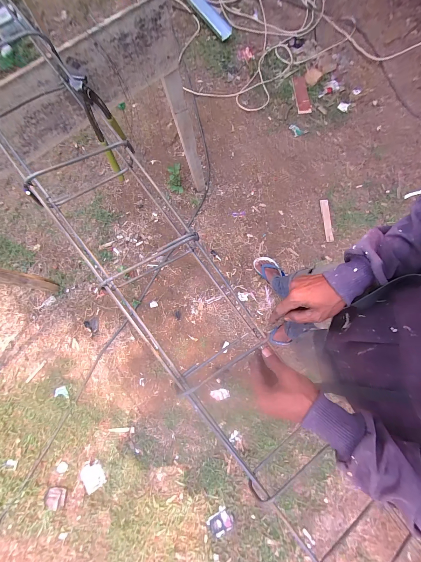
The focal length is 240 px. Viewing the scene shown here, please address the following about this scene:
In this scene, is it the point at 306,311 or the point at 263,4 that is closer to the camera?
the point at 306,311

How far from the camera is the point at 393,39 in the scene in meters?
1.552

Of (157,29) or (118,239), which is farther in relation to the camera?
(118,239)

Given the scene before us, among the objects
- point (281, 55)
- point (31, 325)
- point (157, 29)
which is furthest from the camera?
point (281, 55)

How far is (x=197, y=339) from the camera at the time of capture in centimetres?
120.9

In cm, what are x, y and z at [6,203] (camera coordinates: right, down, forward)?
(-123.2, -46.4, 145.8)

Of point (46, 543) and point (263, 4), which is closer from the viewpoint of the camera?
point (46, 543)

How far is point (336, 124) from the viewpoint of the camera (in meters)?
1.474

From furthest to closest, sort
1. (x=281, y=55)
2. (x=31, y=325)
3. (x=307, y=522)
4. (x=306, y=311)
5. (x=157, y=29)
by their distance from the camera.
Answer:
(x=281, y=55) → (x=31, y=325) → (x=307, y=522) → (x=157, y=29) → (x=306, y=311)

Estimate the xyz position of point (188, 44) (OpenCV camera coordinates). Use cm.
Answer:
(-15.2, -163.8, 167.2)

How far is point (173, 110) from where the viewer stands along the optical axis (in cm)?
85.3

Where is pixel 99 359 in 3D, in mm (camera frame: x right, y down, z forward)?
(-560, 395, 1220)

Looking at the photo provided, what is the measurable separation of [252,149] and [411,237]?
1.301m

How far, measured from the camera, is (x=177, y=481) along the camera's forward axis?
3.789ft

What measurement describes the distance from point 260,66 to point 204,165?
81.1 centimetres

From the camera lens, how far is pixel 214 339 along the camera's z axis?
1217 millimetres

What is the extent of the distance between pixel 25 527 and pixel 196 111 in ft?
7.724

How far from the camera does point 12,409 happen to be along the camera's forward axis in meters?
1.240

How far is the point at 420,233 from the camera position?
326mm

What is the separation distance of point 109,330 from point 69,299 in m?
0.302

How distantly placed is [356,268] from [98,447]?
54.70 inches

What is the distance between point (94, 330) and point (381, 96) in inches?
86.19

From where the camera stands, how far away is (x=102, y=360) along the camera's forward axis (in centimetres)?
121.7
